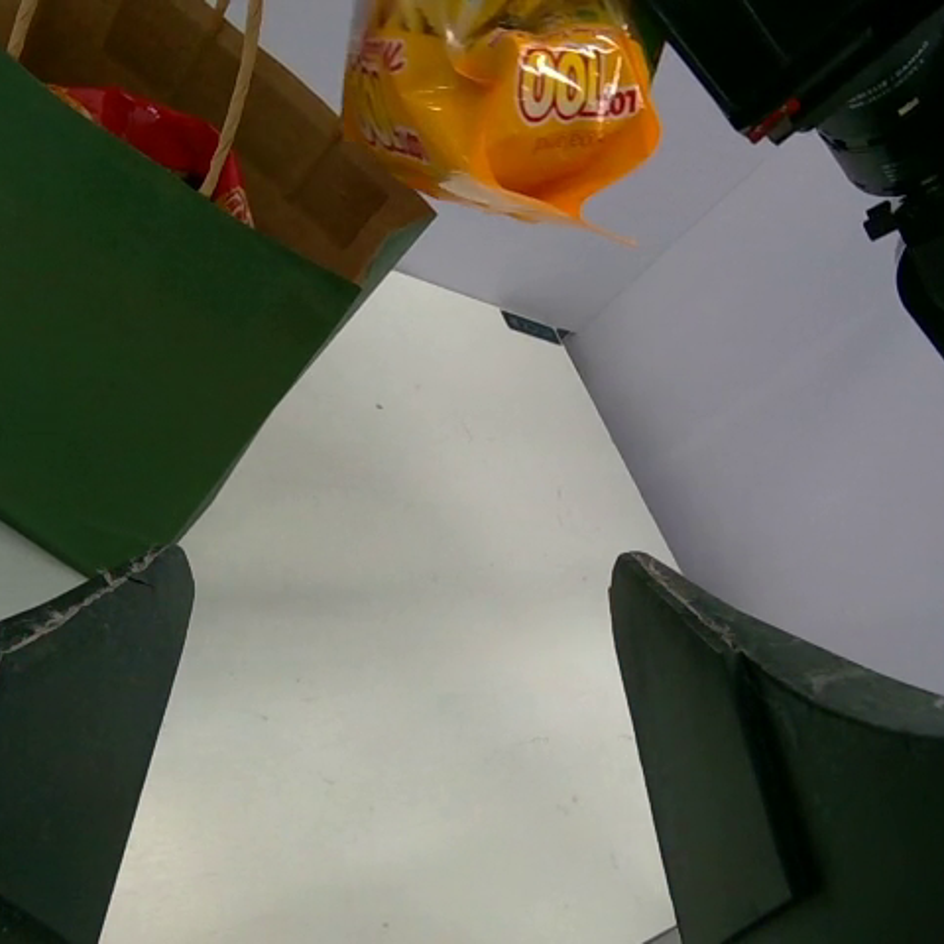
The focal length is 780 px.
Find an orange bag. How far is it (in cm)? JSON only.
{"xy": [502, 95], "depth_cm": 21.2}
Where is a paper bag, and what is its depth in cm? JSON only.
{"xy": [26, 315], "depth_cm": 33.4}
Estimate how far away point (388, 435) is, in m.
0.714
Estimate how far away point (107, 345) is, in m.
0.335
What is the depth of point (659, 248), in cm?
101.5
